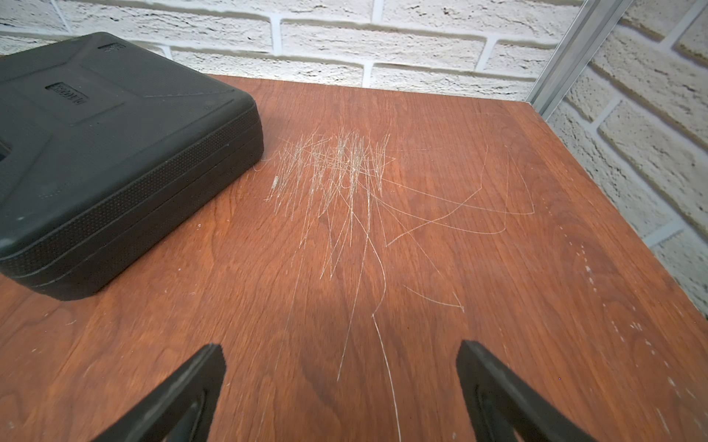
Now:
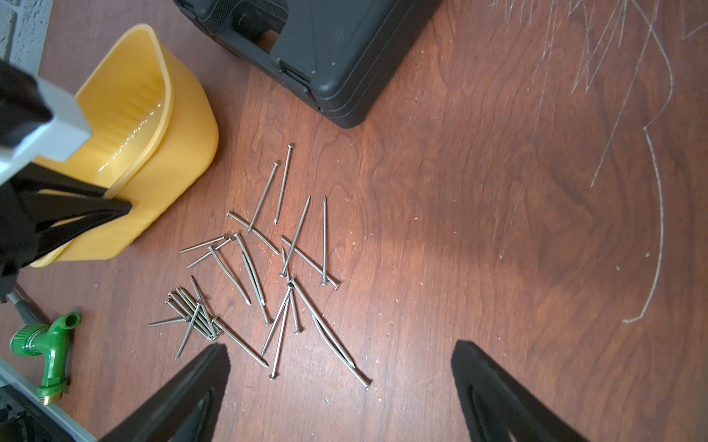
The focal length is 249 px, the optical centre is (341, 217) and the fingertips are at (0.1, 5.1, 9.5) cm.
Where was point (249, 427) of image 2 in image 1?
out of view
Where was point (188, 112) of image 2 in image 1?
out of view
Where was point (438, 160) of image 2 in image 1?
[184, 348]
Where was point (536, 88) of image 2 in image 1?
[293, 272]
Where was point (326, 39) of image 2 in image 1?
[30, 193]
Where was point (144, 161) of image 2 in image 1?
out of view
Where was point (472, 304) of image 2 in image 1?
out of view
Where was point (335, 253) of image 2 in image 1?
out of view
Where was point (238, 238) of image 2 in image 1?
out of view
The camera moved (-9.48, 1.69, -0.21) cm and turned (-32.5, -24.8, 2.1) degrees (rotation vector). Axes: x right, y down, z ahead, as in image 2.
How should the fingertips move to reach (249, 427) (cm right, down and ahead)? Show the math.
In image 1: out of view, so can't triangulate
Depth by eye ≈ 23.4 cm
Right of the camera ≈ -8.7 cm
Down from the camera ≈ 18.5 cm
From the fingertips = (right, down, depth) − fingertips = (-8.7, 18.5, 23.4) − (0.1, 5.1, 9.5) = (-8.8, 13.4, 13.9) cm
Between the fingers? no
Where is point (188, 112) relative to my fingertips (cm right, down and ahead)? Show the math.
In image 1: out of view, so can't triangulate
Depth by eye ≈ 22.8 cm
Right of the camera ≈ -14.0 cm
Down from the camera ≈ -9.0 cm
From the fingertips = (right, down, depth) − fingertips = (-14.0, -9.0, 22.8) − (0.1, 5.1, 9.5) = (-14.1, -14.1, 13.3) cm
Between the fingers? no
